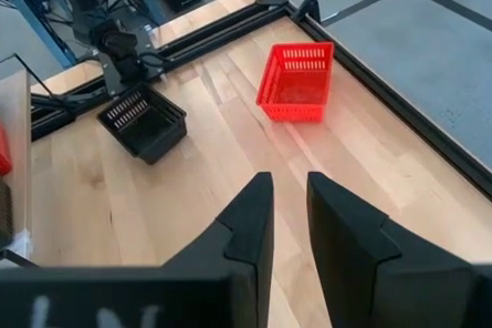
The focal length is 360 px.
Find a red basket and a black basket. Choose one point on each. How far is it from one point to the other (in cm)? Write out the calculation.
Red basket: pixel (293, 91), depth ≈ 66.0 cm
Black basket: pixel (144, 119), depth ≈ 69.7 cm
Difference across the image ≈ 29.1 cm
Depth difference = 69.7 − 66.0 = 3.7 cm
Total distance = √(difference across the image² + depth difference²) = √(29.1² + 3.7²) = 29.3 cm
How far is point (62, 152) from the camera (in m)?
0.69
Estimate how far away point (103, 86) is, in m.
0.77
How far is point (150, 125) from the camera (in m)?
0.68
